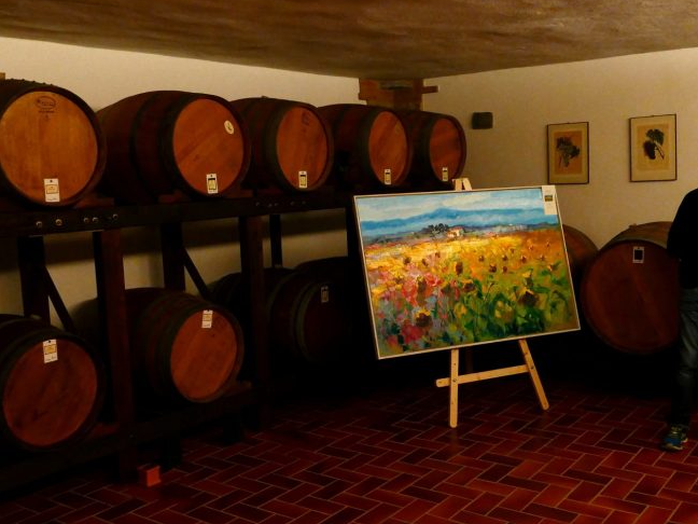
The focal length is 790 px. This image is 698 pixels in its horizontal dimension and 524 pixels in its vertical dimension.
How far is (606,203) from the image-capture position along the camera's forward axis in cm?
651

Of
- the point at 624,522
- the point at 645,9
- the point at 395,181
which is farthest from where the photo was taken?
the point at 395,181

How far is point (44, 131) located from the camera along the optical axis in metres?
3.70

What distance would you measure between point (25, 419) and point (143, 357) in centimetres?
81

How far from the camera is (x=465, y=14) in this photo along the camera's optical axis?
456 centimetres

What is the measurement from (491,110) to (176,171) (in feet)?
12.1

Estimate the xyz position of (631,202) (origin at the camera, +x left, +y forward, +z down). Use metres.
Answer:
(-2.31, 6.38, -0.49)

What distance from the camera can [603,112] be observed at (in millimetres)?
6442

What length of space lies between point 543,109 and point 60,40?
3.90m

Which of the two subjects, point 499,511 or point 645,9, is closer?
point 499,511

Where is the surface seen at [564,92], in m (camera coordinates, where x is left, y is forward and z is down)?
(-1.82, 6.62, -1.43)

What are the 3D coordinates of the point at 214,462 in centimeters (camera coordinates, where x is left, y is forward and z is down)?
(77, 457, 115)

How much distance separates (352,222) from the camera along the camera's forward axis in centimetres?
553

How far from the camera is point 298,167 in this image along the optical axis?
498cm

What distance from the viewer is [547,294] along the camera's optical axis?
529 centimetres

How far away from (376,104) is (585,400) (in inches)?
133

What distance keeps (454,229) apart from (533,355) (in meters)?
1.74

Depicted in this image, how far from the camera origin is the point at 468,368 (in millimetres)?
5382

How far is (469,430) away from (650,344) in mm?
1366

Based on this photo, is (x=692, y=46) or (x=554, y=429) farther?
(x=692, y=46)

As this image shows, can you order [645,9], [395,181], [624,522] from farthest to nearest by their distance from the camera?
1. [395,181]
2. [645,9]
3. [624,522]

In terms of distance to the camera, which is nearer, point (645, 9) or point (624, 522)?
point (624, 522)

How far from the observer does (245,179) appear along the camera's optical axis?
491 cm
